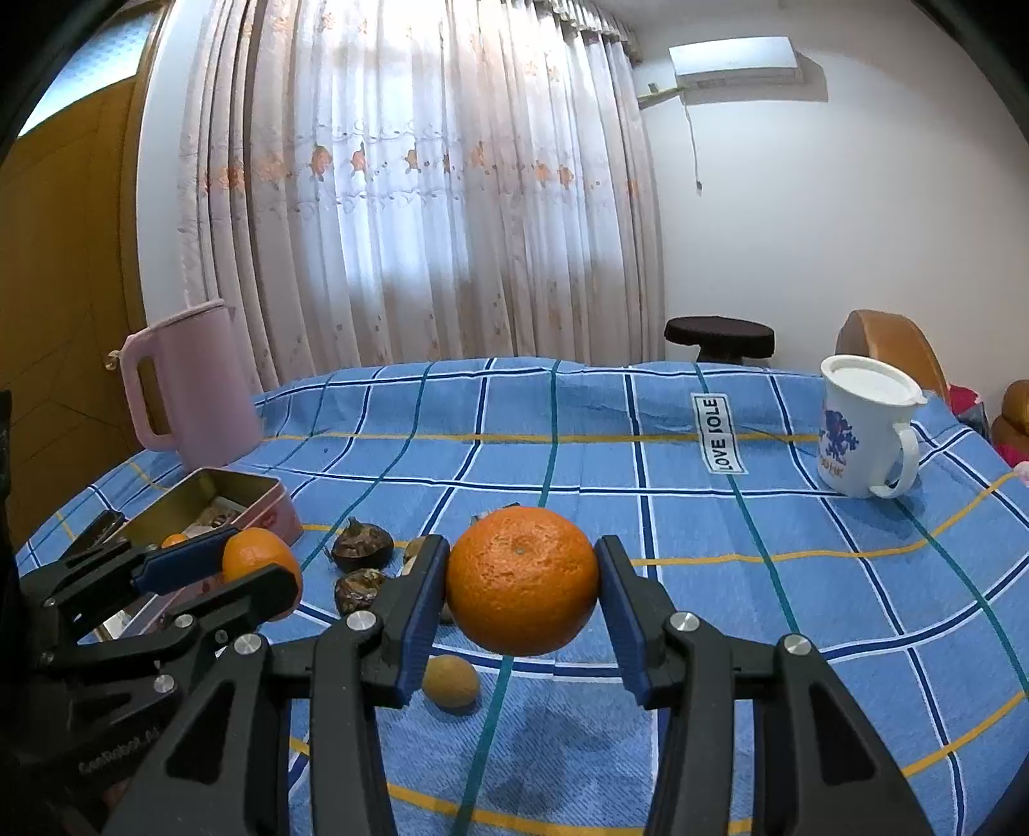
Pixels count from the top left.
Horizontal move in the image needed to bring the pink jug located at <212, 416> to the dark stool located at <727, 341>: right.
From the camera's view, relative to the dark stool located at <727, 341>, the largest orange located at <523, 579> is on the left.
the depth move for the pink jug located at <212, 416> to reach the largest orange located at <523, 579>, relative to the camera, is closer
The answer for where the largest orange located at <523, 579> is vertically in the image relative to the pink jug located at <212, 416> is down.
The largest orange located at <523, 579> is the target; the vertical direction the dark stool located at <727, 341> needs to travel in the image is down.
Pushing the largest orange located at <523, 579> to the dark stool located at <727, 341> moves it, in depth from the camera, farther
